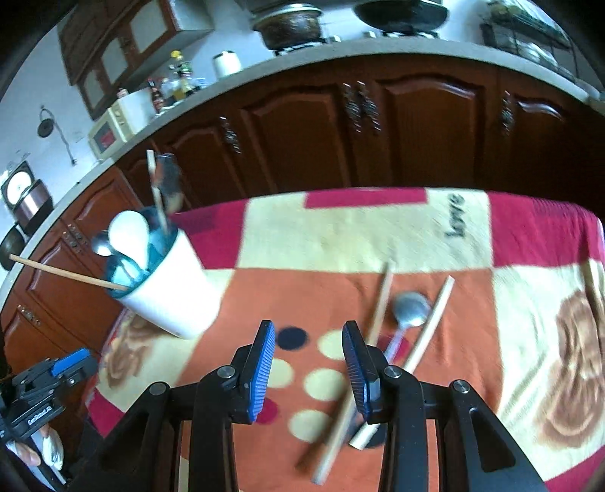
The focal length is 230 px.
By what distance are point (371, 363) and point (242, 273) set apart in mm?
265

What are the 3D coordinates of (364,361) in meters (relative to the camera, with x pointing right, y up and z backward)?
(0.024, -0.037, -0.086)

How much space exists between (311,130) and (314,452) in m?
0.71

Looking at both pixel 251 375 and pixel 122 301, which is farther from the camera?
pixel 122 301

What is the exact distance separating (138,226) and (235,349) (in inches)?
7.86

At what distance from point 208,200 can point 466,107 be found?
3.269 feet

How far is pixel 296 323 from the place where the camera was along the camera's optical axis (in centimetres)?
24.9

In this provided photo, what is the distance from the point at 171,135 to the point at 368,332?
0.93 m

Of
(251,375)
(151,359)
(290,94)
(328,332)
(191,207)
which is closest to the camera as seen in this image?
(251,375)

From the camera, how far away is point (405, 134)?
1.686 ft

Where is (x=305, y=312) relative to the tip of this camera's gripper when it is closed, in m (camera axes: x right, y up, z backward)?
(0.000, -0.011, -0.126)

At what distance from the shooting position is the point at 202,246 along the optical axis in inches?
14.48

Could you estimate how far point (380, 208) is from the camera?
0.27 m

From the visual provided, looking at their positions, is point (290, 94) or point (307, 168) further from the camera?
point (307, 168)

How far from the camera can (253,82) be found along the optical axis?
492 mm

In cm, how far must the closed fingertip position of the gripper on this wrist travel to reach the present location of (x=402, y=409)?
7.7

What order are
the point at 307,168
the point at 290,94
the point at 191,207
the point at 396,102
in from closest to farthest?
the point at 396,102
the point at 290,94
the point at 307,168
the point at 191,207

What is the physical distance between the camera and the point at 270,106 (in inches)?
21.71

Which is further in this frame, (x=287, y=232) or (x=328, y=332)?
(x=287, y=232)

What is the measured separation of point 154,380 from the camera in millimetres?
237

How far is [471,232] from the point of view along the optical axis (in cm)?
22.2

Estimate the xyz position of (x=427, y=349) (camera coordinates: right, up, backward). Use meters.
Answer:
(0.116, -0.075, -0.188)

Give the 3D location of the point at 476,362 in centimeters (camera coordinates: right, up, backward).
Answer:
(16.0, -8.7, -16.1)

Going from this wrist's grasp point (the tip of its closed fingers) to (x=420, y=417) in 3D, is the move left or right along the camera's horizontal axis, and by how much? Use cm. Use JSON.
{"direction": "right", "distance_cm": 3.4}

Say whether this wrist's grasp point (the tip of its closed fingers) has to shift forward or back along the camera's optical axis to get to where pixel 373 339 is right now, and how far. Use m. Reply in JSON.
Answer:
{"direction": "forward", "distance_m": 0.082}

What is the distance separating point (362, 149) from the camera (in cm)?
59.4

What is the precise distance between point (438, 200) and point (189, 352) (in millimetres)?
362
